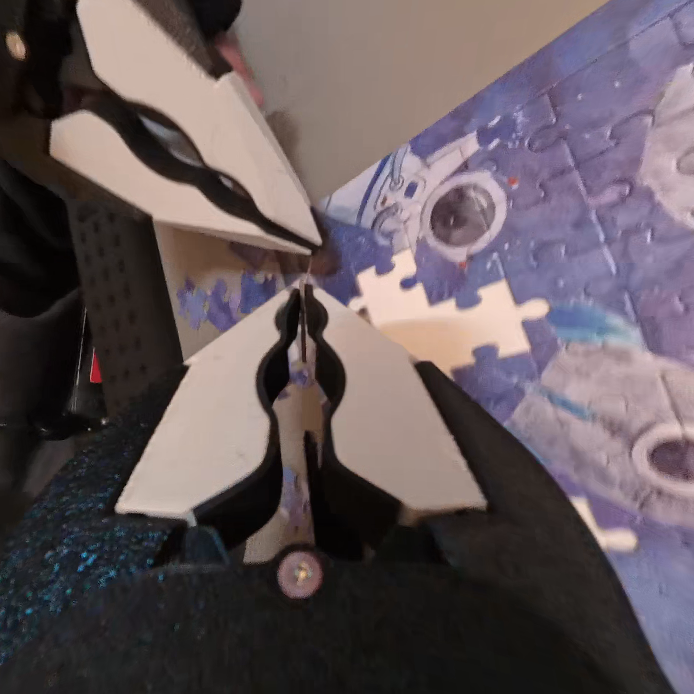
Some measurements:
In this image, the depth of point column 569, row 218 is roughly 13.8 cm.
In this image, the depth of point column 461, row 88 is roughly 15.0 cm.
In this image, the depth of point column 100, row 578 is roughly 5.3 cm.
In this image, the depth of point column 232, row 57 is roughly 14.4 cm.
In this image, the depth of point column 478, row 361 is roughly 16.2 cm.
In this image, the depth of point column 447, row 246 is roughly 16.2 cm.
